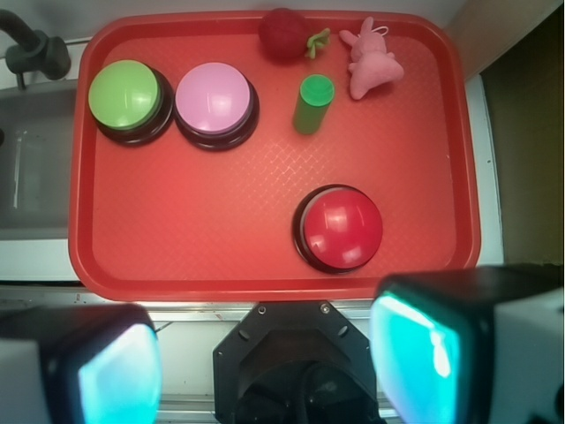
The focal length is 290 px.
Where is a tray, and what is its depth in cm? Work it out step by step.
Location: (212, 257)
Endpoints: (72, 158), (471, 153)
Size in pixels = √((471 - 72)² + (158 - 153)²) = 399 px
Real size ≈ 40.0 cm
Distance from the camera = focal length · real size / size in pixels = 290 · 40.0 / 399 = 29.1 cm
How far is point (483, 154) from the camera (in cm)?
30.4
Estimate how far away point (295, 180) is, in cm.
29.5
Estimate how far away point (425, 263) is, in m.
0.291
